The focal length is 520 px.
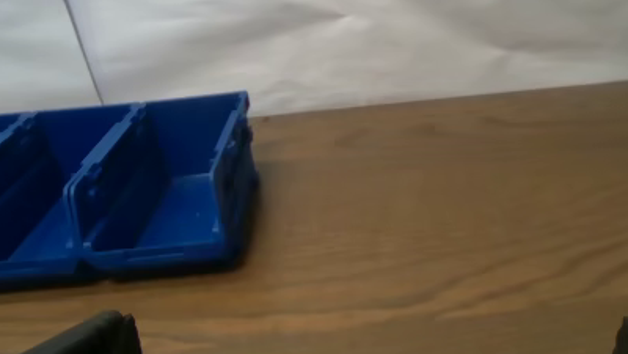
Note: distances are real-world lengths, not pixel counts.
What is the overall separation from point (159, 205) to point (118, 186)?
65mm

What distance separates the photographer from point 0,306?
399mm

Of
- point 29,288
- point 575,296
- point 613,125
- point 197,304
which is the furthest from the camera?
point 613,125

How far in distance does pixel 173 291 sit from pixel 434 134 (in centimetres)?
30.1

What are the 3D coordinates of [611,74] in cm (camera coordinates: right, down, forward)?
(36.9, -12.7, 59.2)

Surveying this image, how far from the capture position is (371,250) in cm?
38.8

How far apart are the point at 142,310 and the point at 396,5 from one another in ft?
1.281

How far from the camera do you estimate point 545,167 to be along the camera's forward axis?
453mm

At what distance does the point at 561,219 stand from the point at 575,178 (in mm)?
67

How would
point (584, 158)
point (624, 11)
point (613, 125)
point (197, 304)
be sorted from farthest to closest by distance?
point (624, 11) → point (613, 125) → point (584, 158) → point (197, 304)

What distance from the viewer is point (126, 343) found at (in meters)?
0.100

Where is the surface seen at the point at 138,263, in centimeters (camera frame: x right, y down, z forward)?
(-11.9, 5.9, 37.6)

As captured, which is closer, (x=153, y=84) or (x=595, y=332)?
(x=595, y=332)

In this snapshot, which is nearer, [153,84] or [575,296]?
[575,296]

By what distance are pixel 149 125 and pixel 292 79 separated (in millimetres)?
183

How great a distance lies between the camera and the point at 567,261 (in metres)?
0.345

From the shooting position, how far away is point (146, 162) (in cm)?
46.7

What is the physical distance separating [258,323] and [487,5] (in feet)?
1.377

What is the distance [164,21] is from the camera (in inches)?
22.41

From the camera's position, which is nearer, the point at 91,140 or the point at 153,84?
the point at 91,140

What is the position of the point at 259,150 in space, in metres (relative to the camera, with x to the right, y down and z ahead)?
(-0.055, -0.029, 0.555)

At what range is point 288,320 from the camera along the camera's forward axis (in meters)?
0.342

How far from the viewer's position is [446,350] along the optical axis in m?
0.300
